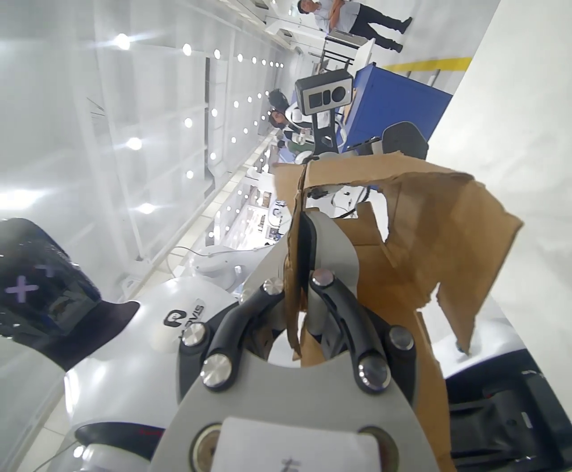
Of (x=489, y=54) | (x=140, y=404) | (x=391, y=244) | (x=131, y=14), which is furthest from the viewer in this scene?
(x=131, y=14)

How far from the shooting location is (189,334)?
7.1cm

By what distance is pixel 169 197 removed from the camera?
14.615 feet

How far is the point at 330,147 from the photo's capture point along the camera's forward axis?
0.324m

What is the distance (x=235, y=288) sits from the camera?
23.40 inches

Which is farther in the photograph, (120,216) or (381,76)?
(120,216)

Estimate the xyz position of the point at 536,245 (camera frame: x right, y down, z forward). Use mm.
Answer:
(353, 34, 304)

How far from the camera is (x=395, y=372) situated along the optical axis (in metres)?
0.061

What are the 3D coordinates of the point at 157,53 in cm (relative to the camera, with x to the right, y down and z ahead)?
(-234.8, -282.0, 332.5)

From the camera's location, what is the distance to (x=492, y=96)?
1.478 ft

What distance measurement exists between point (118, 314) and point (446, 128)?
2.830ft

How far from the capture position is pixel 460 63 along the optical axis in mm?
1553

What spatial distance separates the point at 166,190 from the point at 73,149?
1.860 meters

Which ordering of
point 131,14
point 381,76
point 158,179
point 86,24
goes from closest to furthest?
point 381,76, point 86,24, point 131,14, point 158,179

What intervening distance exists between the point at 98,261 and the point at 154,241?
1178 millimetres

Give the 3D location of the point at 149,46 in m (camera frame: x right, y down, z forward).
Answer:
(-2.375, -2.818, 3.156)

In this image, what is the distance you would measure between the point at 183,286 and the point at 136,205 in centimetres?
423.1

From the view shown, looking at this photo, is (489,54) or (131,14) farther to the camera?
(131,14)

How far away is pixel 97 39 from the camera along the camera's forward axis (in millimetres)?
2400

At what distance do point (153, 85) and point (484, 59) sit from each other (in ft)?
14.916

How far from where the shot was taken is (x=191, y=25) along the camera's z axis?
148.87 inches

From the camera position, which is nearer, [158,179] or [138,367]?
[138,367]

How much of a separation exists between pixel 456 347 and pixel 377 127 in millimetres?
1072
